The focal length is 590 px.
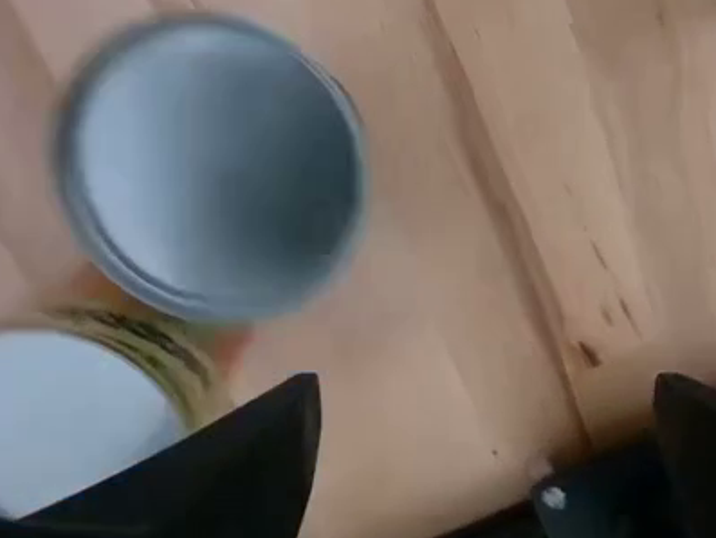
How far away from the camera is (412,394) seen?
0.250m

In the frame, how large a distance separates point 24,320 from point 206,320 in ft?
0.118

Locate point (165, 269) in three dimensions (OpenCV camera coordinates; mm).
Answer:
(-39, 0, 128)

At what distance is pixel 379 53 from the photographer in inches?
8.45

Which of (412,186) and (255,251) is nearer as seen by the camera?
(255,251)

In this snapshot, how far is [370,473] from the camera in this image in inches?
10.21

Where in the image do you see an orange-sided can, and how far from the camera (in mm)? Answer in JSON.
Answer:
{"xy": [40, 419], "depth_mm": 136}

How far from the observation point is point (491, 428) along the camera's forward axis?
0.254 meters

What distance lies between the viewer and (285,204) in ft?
0.413

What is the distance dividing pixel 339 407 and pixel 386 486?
0.045 meters

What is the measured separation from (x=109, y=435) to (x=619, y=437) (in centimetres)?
21.4

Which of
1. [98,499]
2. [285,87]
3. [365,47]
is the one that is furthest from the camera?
[365,47]

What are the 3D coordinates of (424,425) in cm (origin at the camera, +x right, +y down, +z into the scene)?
(3.0, 6.8, 25.3)

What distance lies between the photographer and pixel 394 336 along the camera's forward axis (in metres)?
0.243

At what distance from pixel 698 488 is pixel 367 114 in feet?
0.560

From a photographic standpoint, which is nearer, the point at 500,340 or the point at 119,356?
the point at 119,356

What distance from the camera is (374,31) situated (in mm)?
213

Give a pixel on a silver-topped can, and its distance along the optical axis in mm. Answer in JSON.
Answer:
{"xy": [213, 166], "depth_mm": 122}

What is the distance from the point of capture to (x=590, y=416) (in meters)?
0.252
